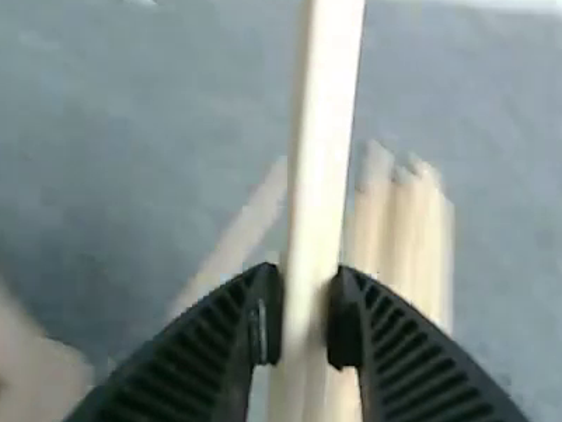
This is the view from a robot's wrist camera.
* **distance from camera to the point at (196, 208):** 0.313 m
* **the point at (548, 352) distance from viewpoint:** 0.270 m
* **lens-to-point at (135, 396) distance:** 0.092 m
